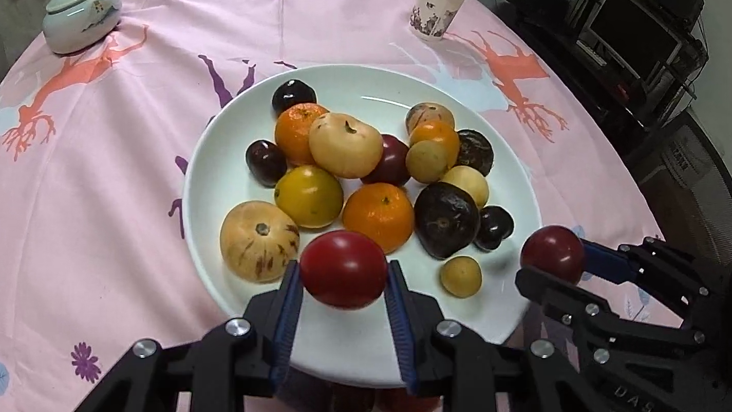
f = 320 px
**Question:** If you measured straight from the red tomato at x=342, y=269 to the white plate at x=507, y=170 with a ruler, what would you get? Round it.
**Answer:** 20 centimeters

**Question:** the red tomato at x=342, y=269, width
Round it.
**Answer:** 3 centimeters

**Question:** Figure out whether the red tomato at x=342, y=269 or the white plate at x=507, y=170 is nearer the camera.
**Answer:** the red tomato

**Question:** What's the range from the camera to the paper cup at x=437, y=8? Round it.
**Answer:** 36 centimeters

